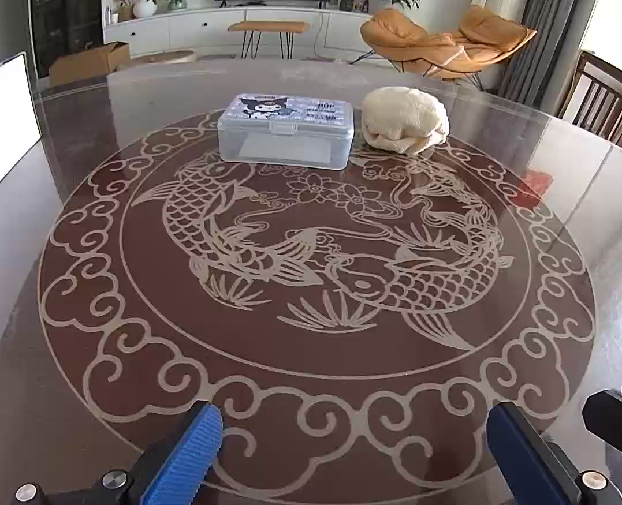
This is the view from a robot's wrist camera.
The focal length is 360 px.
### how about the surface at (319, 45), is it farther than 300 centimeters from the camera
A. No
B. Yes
A

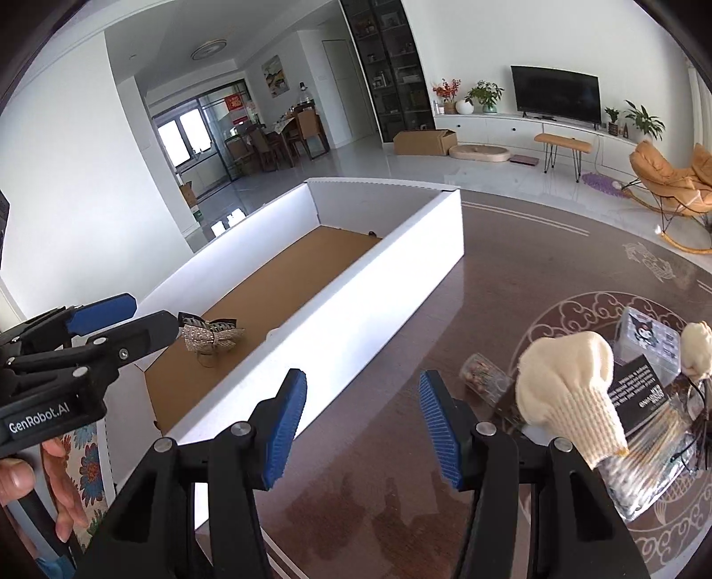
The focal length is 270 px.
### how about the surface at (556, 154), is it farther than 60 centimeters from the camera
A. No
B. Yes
B

